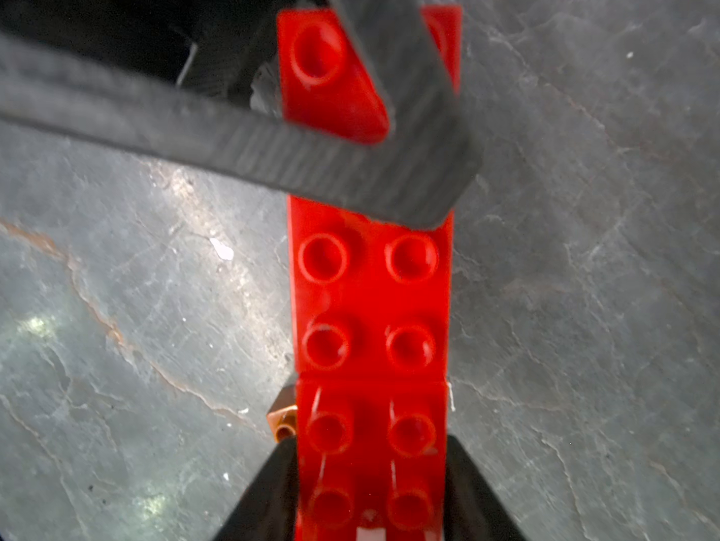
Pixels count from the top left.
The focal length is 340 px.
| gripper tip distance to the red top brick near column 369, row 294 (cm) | 5.3 |
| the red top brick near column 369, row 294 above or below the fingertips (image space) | above |
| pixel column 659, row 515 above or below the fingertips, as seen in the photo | below |
